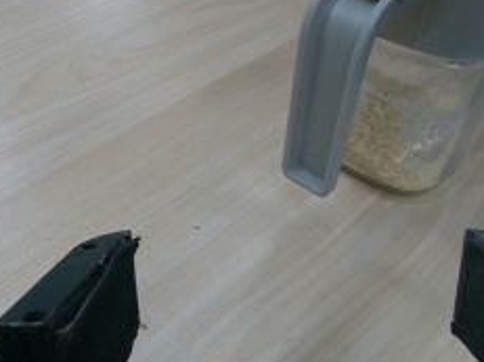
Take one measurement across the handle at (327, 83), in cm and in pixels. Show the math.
Physical size: about 2.1 cm
Edges: (296, 73), (358, 94)
Size in the image = sqrt((358 - 296)^2 + (94 - 73)^2) = 65 px
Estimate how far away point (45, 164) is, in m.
0.214
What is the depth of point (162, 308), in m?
0.169
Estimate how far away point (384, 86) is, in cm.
16.9
